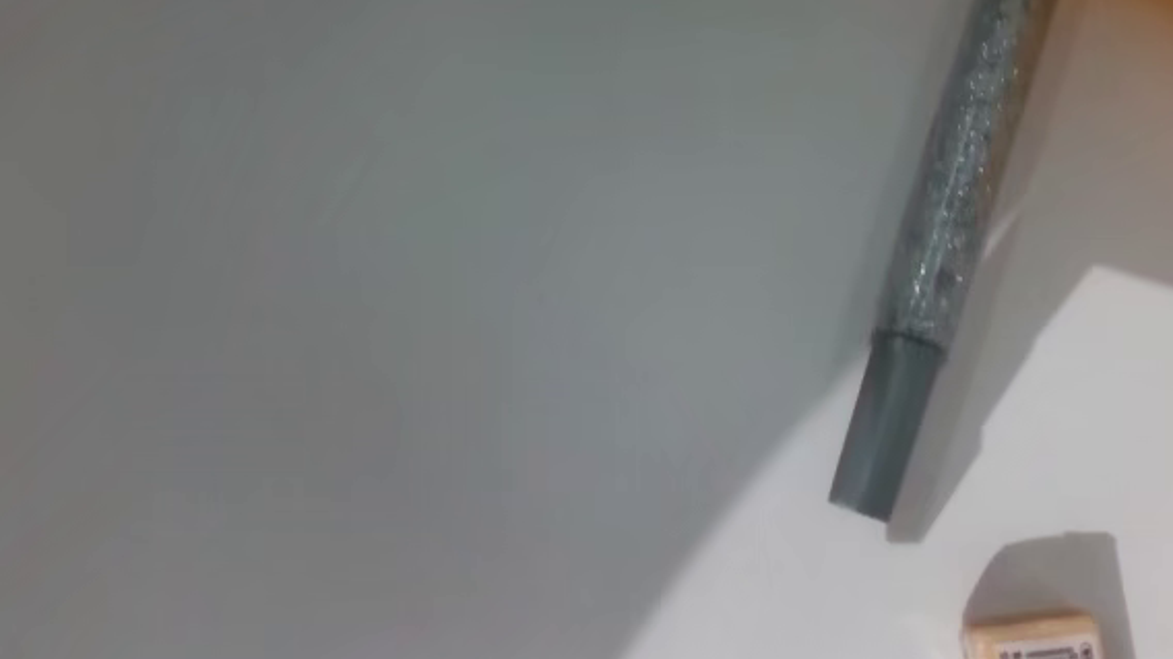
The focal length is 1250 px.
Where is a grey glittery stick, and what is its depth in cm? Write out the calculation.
Position in the image: (946, 220)
Edges: (905, 219), (984, 243)
Apparent size = sqrt((984 - 905)^2 + (243 - 219)^2) = 83 px
Actual size: about 1.5 cm
Distance from the camera = focal length * actual size / apparent size = 1250 * 1.5 / 83 = 22.6 cm
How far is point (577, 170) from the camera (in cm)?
24.3
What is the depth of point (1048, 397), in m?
0.233
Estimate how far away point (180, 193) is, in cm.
24.4
